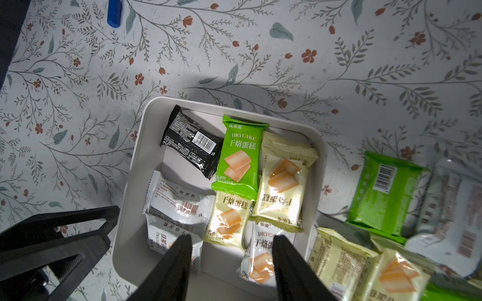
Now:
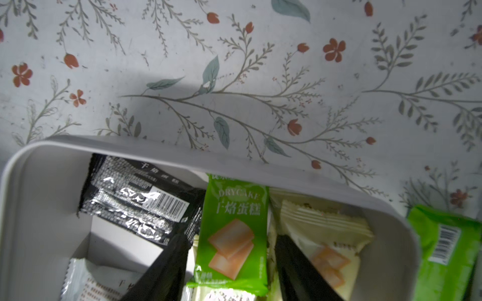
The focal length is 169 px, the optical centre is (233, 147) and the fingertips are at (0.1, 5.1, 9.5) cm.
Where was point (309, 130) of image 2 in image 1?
[292, 105]
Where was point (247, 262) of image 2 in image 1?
[246, 174]
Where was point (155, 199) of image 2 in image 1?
[198, 138]
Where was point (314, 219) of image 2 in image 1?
[282, 147]
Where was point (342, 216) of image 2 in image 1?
[299, 146]
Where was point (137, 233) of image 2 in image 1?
[187, 158]
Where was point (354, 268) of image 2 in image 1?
[304, 175]
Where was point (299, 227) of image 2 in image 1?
[273, 149]
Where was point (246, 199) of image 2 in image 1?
[247, 140]
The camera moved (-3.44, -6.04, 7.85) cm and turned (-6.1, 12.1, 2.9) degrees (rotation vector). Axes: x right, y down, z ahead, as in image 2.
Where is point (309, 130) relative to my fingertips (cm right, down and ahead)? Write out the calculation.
Same point in image 1: (292, 105)
Lens distortion: small
Without the rotation = (292, 105) rotated by (6.1, -12.1, -2.9) degrees = (253, 86)
Disparity in x = 253 - 309 = -56 px
Pixels from centre = 253 - 233 = 20 px
Depth = (focal length · move right - pixels from centre · move ahead) / disparity = (169 · (-3.44) - 20 · 7.85) / (-56) = (-581.36 - 157) / (-56) = -738.36 / (-56) = 13.2 cm
Right of the camera = (x - centre x) · depth / focal length = (309 - 233) · 13.2 / 169 = 5.9 cm
Down from the camera = (y - centre y) · depth / focal length = (130 - 147) · 13.2 / 169 = -1.3 cm
From the fingertips = (right, down, depth) - fingertips = (5.9, -1.3, 13.2) - (0.1, 5.1, 9.5) = (5.8, -6.4, 3.7) cm
If I closed now, would that point be between the fingertips? no
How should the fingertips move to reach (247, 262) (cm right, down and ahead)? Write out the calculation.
Same point in image 1: (246, 174)
Lens distortion: small
Without the rotation = (246, 174) rotated by (6.1, -12.1, -2.9) degrees = (211, 156)
Disparity in y = 156 - 262 = -106 px
Pixels from centre = 156 - 147 = 9 px
Depth = (focal length · move down - pixels from centre · move ahead) / disparity = (169 · (-6.04) - 9 · 7.85) / (-106) = (-1020.76 - 70.65) / (-106) = -1091.41 / (-106) = 10.3 cm
Right of the camera ≈ 0.9 cm
Down from the camera ≈ 6.5 cm
From the fingertips = (right, down, depth) - fingertips = (0.9, 6.5, 10.3) - (0.1, 5.1, 9.5) = (0.8, 1.4, 0.8) cm
If I closed now, would that point be between the fingertips? maybe
